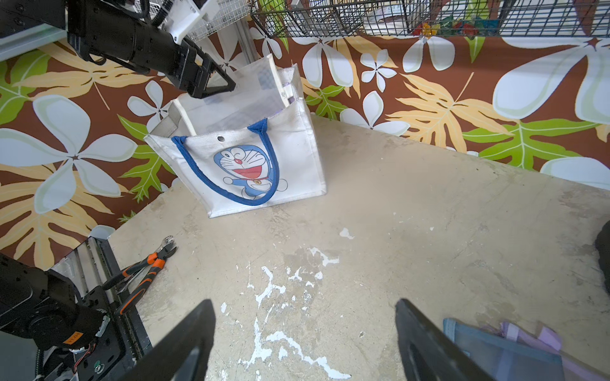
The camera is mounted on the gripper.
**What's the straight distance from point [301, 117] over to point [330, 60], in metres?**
0.332 m.

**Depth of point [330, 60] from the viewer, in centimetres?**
61.3 cm.

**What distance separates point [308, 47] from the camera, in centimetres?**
63.3 cm.

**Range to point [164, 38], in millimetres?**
317 mm.

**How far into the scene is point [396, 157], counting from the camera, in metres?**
0.551 m.

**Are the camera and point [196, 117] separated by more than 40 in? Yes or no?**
No.

